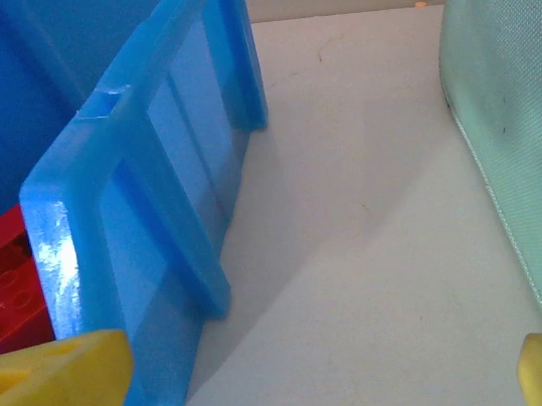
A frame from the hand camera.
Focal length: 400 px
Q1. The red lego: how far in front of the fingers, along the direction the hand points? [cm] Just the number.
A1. 5.5

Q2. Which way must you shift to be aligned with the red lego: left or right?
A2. left

